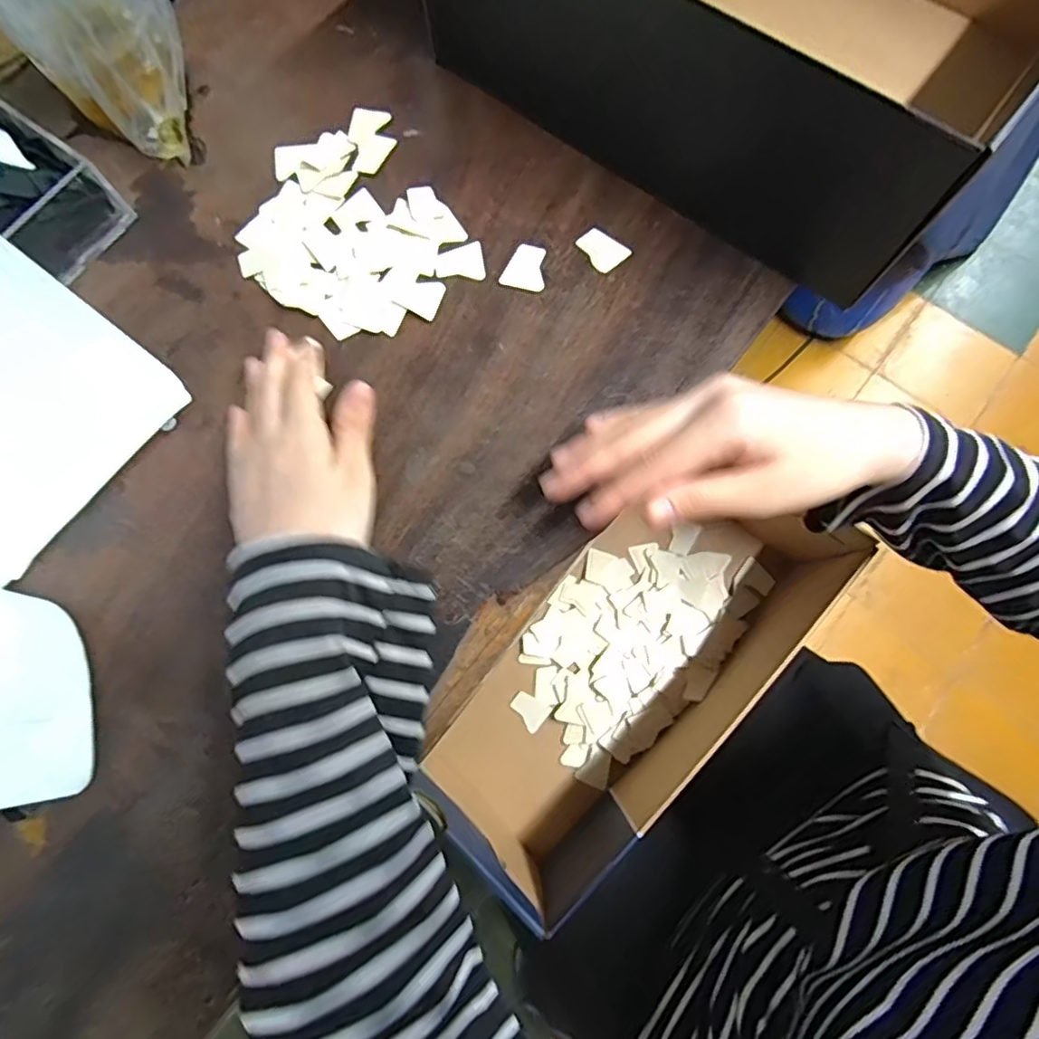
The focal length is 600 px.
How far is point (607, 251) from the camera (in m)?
0.37
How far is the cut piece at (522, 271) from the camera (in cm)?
37.3
